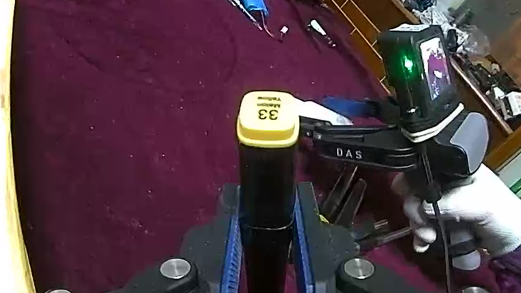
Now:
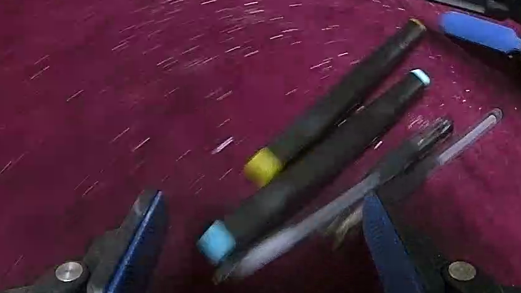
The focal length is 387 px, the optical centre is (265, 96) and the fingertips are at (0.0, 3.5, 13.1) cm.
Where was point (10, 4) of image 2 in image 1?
[140, 45]
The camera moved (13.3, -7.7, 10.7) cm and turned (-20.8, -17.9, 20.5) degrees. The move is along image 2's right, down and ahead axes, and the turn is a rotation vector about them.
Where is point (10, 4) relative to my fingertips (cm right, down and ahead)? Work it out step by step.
In image 1: (140, 45)
Lens distortion: too large to triangulate
Depth by eye ~ 20.6 cm
Right of the camera ~ -16.5 cm
Down from the camera ~ -6.0 cm
Offset = (right, down, depth) - fingertips = (-16.5, -6.0, 20.6) - (0.0, 3.5, 13.1) = (-16.5, -9.5, 7.5) cm
Is that point where the fingertips would close? no
